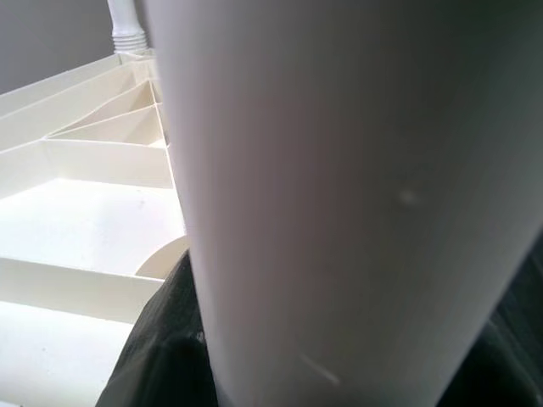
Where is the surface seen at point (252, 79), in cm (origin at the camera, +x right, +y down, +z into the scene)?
(-0.3, -1.7, 4.7)

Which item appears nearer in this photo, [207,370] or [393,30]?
[393,30]

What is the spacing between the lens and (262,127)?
0.160 ft

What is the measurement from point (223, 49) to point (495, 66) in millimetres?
34

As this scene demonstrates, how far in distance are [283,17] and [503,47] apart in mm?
26

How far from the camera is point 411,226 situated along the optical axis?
0.164 feet

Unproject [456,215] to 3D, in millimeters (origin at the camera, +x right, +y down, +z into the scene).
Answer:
(27, 2, 49)

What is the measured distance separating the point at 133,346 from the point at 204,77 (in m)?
0.048

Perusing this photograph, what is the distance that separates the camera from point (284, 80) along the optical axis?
4.6 centimetres

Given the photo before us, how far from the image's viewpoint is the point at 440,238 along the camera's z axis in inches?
2.00

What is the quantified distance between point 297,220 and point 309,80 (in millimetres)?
20

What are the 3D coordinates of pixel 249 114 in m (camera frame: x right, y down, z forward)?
(-0.003, -0.012, 0.049)

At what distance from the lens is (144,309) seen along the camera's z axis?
0.225 ft

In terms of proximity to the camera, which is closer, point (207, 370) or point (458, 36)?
point (458, 36)

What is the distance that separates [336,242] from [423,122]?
0.80 inches

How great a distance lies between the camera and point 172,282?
0.223 feet

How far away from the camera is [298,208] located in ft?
0.166

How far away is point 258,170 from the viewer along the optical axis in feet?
0.167

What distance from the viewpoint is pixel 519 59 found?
4.0 centimetres

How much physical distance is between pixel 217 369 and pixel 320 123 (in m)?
0.049
